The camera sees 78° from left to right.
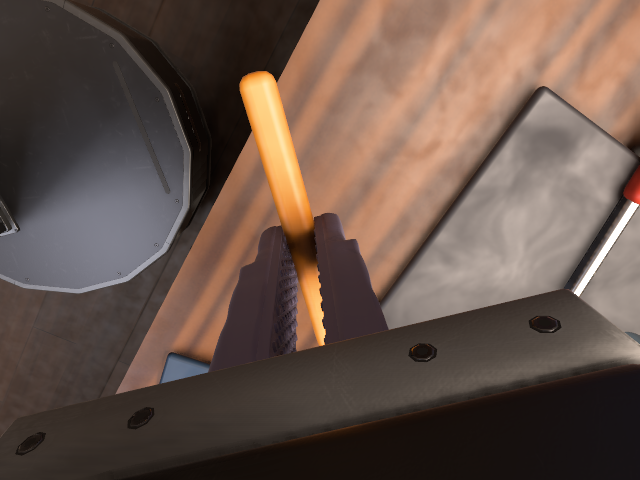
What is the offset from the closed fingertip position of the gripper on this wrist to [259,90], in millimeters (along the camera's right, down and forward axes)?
(-16, -57, -39)

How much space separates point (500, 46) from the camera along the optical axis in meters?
0.275

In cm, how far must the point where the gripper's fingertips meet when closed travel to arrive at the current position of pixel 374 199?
14.0

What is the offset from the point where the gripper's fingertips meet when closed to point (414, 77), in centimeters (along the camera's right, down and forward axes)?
(7.4, -11.7, 9.4)

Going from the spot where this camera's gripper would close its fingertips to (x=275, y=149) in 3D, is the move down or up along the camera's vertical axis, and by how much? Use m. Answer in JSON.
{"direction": "up", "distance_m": 0.037}

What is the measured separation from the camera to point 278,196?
0.533 feet

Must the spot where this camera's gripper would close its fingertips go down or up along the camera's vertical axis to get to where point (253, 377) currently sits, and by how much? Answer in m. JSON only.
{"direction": "down", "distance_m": 0.023}

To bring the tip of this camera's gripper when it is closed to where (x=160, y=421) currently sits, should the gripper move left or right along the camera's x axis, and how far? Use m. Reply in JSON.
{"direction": "left", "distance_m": 0.020}

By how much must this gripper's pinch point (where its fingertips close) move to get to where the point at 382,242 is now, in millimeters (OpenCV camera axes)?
(59, 0, 141)

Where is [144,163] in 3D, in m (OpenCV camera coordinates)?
(-0.343, -0.150, 0.772)

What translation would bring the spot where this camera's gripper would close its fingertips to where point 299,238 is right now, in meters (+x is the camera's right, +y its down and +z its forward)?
(-0.002, -0.002, -0.016)

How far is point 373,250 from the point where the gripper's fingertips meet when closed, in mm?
152

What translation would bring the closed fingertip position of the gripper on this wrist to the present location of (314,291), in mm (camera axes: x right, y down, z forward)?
(4, 22, -6)

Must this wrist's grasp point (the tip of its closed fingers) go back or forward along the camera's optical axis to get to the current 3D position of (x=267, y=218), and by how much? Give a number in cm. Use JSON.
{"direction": "forward", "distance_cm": 12.8}

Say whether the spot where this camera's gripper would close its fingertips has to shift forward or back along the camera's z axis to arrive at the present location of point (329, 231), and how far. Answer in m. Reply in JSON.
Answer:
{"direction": "back", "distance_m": 0.028}

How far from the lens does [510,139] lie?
0.288 m

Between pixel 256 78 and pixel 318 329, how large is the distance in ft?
0.371

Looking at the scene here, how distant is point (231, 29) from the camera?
0.914 meters
